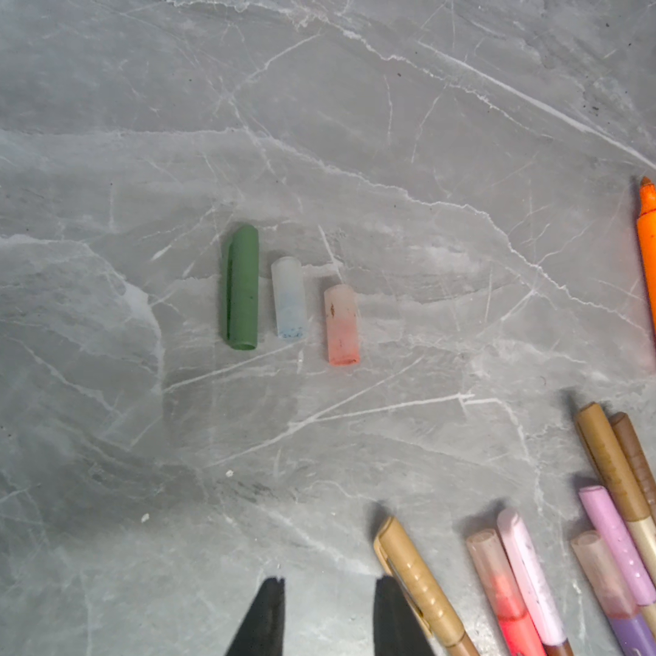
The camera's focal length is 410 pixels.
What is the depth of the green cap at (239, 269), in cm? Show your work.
True size ~ 5.8 cm
Opposite edges: (238, 349), (240, 226)
Size in pixels = sqrt((240 - 238)**2 + (349 - 226)**2) = 123 px
Depth = focal length * true size / size in pixels = 410 * 5.8 / 123 = 19.3 cm
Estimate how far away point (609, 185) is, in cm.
26.3
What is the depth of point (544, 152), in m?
0.259
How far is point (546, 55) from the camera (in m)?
0.275
